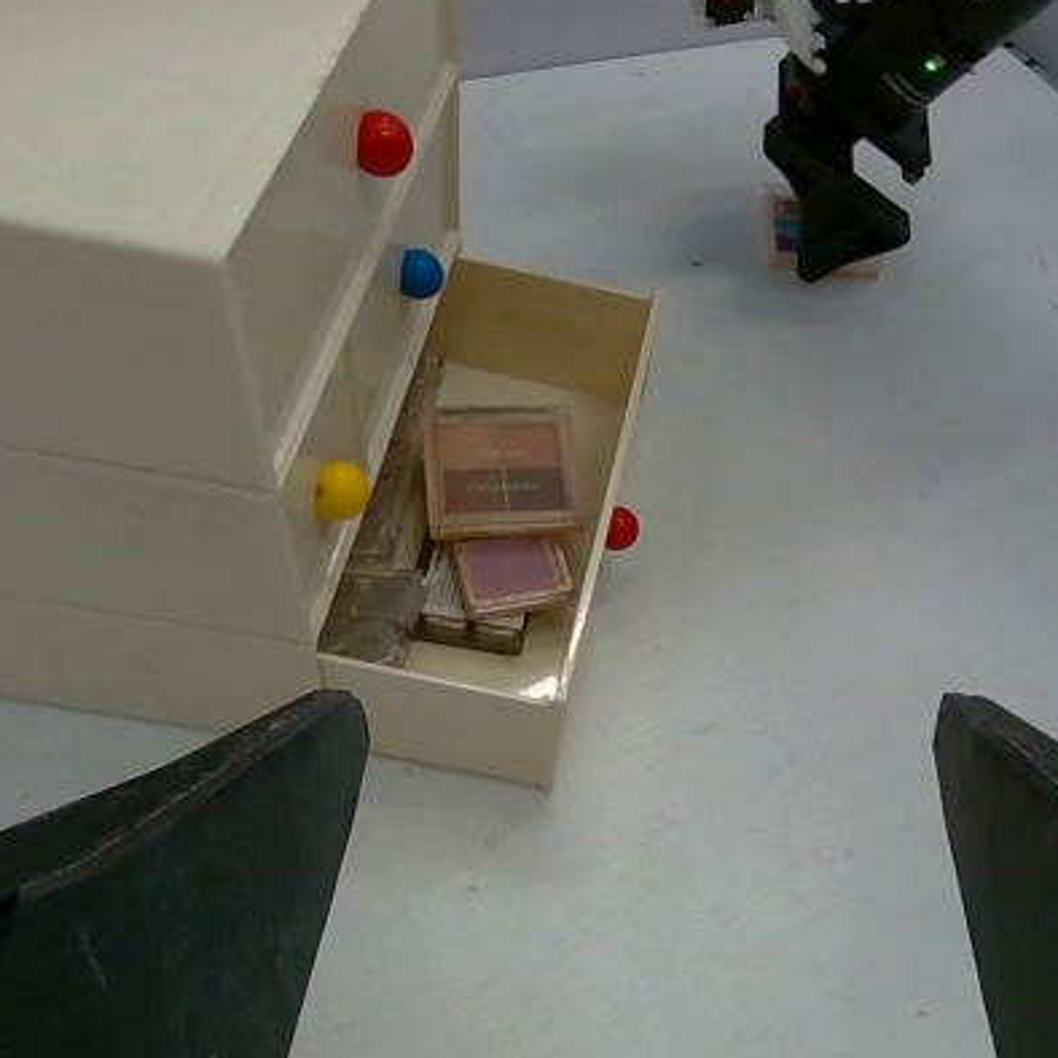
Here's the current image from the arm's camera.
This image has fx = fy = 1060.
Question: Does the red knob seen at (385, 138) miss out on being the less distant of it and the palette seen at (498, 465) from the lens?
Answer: no

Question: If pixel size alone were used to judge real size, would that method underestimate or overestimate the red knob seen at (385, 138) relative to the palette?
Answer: overestimate

